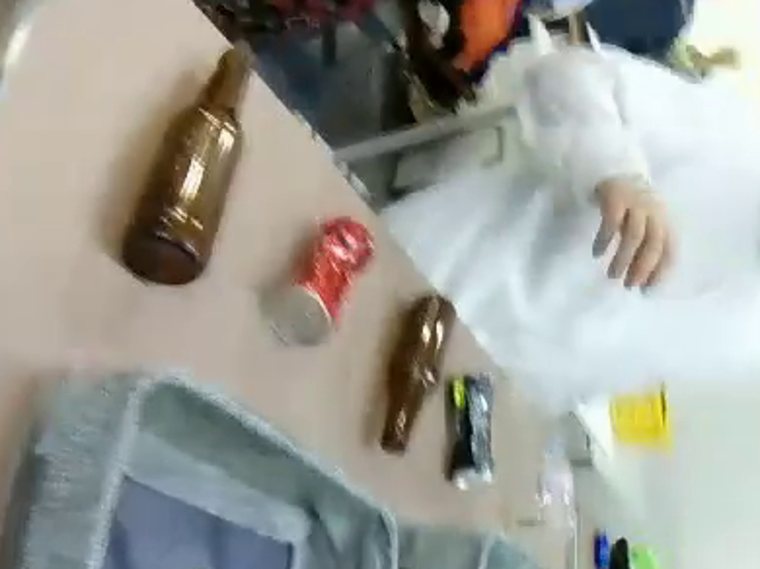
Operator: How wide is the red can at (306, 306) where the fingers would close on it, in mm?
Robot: 43 mm
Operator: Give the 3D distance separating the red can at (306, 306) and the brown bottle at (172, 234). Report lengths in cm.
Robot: 14.9 cm
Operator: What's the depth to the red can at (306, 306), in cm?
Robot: 51.6 cm
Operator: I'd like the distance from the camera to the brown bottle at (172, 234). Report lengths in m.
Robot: 0.384 m
